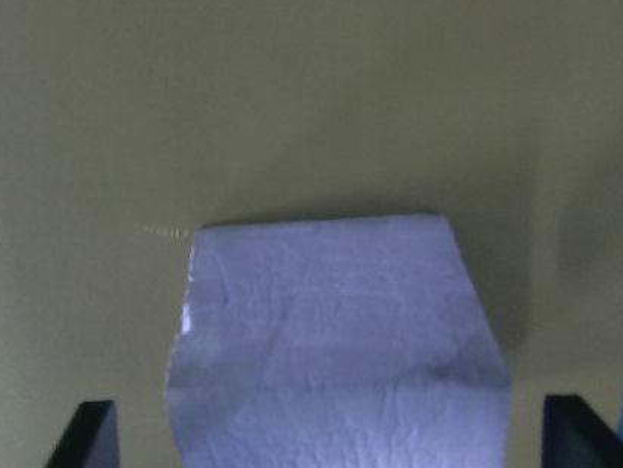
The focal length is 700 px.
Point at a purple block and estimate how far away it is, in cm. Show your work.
Position in the image: (337, 390)
Edge pixels: (170, 368), (506, 368)
Size in the image = 506 − 170 = 336 px
Physical size ≈ 5.9 cm
Distance = focal length × physical size / size in the image = 700 × 5.9 / 336 = 12.3 cm
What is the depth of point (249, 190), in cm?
16.9
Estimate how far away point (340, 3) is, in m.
0.150
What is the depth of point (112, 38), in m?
0.153
